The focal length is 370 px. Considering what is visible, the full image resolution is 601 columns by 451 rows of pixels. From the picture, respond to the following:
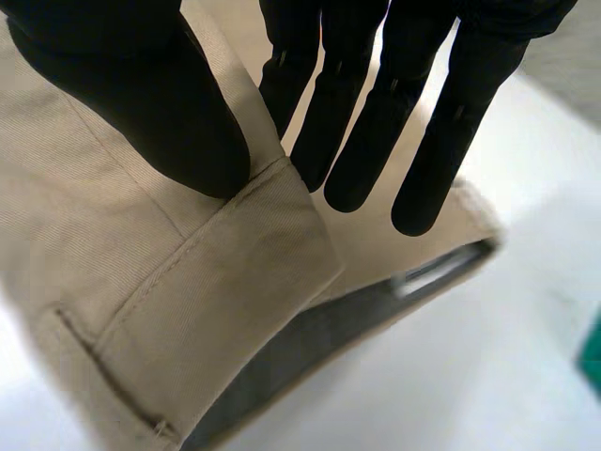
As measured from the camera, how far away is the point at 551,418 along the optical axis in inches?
8.70

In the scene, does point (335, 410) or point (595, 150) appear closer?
point (335, 410)

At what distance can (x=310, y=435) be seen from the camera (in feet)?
0.593

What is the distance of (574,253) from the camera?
0.320 metres

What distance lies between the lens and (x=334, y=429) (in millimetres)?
185

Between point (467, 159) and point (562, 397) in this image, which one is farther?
point (467, 159)

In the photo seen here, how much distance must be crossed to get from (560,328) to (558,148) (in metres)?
0.271

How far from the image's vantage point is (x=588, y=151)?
1.505ft

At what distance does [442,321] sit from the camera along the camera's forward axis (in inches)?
9.28

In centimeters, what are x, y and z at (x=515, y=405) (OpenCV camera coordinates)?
(13.0, 10.9, 21.8)

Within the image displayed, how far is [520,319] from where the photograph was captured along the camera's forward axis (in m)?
0.257

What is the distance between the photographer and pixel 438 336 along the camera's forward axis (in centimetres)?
22.9

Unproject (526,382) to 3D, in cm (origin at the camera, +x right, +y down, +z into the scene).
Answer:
(14.3, 10.0, 22.8)

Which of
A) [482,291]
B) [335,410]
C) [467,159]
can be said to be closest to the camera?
[335,410]

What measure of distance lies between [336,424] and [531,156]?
0.370m

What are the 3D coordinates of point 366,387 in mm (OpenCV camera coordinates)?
(38, 89, 199)

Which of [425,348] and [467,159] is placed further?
[467,159]

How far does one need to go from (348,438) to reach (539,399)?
0.130m

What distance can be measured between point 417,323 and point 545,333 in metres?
0.102

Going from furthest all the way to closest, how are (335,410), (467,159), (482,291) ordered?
1. (467,159)
2. (482,291)
3. (335,410)

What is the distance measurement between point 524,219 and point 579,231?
0.063 m

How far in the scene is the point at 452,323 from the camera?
238 mm

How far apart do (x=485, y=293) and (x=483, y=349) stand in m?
0.044
